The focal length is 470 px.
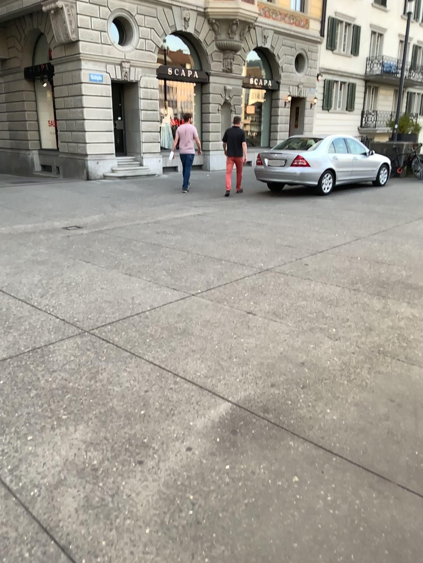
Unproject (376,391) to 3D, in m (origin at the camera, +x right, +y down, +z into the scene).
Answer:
(0.93, 0.64, 2.67)

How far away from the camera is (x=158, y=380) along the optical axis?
2801 millimetres

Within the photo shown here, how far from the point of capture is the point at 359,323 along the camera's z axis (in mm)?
3629

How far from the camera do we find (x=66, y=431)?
233 cm

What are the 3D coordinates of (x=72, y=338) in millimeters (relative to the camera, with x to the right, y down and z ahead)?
(-1003, 423, 3367)

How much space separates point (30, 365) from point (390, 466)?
2.17 metres

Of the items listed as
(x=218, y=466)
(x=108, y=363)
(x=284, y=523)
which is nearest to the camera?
(x=284, y=523)

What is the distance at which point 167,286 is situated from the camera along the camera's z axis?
454 centimetres

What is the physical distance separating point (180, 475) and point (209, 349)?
1241 millimetres

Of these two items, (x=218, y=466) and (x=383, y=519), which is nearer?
(x=383, y=519)

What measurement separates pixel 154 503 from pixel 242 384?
1.01 meters

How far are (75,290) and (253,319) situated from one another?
1762 millimetres

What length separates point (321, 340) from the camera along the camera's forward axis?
333cm

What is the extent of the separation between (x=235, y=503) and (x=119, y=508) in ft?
1.52

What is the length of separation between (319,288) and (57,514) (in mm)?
3205

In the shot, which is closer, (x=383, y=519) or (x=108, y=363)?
(x=383, y=519)

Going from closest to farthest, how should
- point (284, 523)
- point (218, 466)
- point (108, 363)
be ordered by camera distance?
point (284, 523) → point (218, 466) → point (108, 363)

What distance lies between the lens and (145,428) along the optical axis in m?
2.35

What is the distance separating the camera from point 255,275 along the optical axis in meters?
4.88

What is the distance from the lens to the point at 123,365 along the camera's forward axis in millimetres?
2986

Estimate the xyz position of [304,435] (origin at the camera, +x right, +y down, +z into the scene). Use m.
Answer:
(0.45, 0.76, 2.29)

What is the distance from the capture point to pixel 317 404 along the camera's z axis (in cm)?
255
